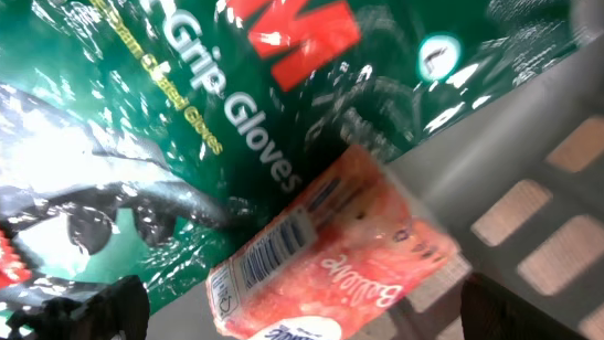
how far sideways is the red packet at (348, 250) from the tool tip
13 millimeters to the right

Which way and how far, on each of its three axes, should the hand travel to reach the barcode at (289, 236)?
4 millimeters to the left, 4 millimeters up and 19 millimeters forward

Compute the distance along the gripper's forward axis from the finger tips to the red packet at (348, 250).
11 millimeters

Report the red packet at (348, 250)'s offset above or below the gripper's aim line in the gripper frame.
6 millimeters up

